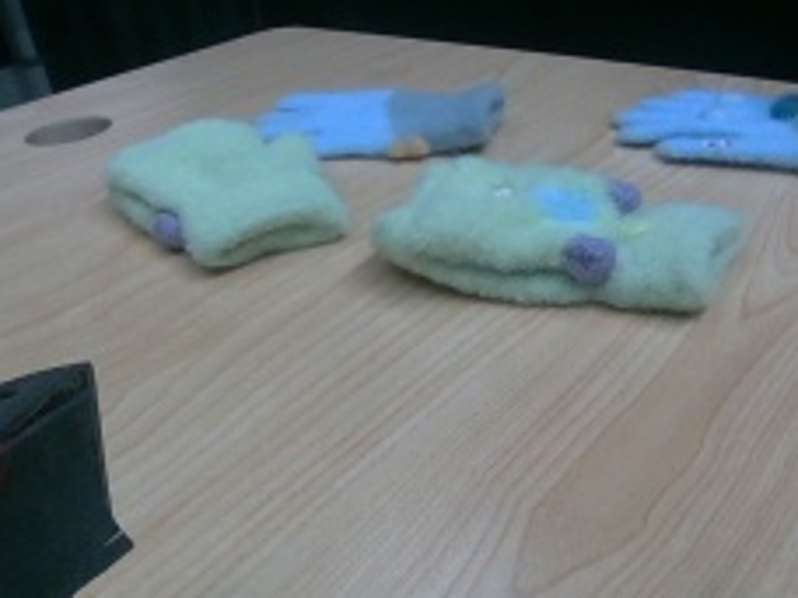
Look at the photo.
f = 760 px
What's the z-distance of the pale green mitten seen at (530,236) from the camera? Roughly 0.240 meters from the viewpoint.
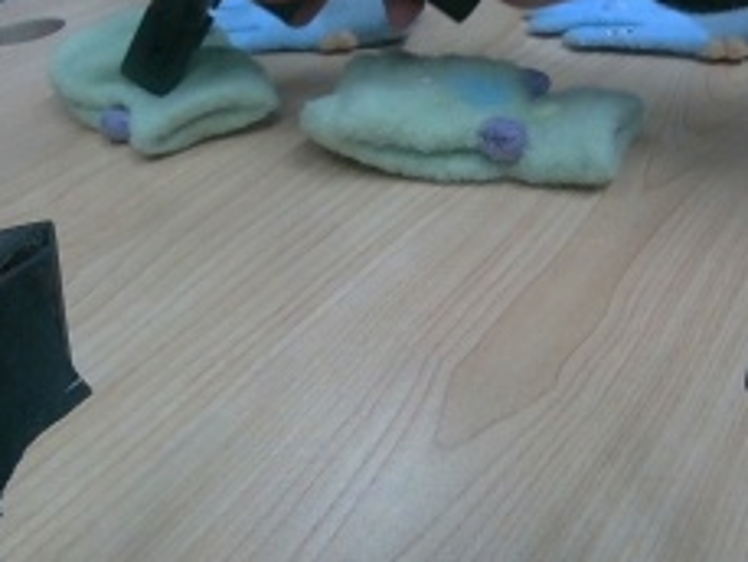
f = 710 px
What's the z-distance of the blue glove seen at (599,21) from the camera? Roughly 0.345 meters from the viewpoint.
